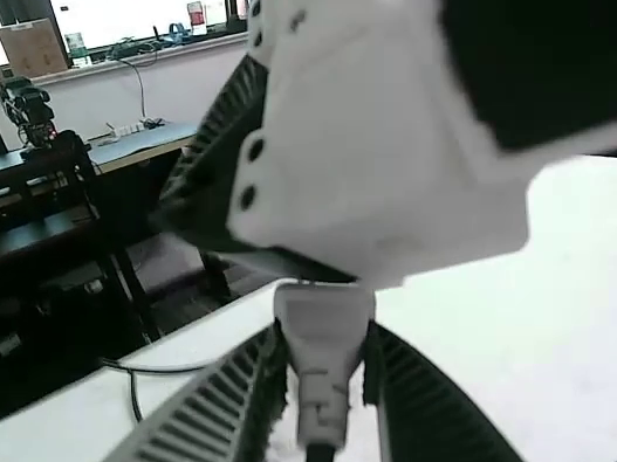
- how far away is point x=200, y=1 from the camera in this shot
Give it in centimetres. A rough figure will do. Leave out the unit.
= 242
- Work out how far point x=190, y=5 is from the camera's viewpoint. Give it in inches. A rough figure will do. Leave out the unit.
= 95
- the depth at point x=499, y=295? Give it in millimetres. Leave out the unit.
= 441
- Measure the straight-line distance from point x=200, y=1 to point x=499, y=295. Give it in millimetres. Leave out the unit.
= 2351
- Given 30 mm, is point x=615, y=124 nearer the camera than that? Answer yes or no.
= No
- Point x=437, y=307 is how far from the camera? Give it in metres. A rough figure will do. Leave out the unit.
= 0.46
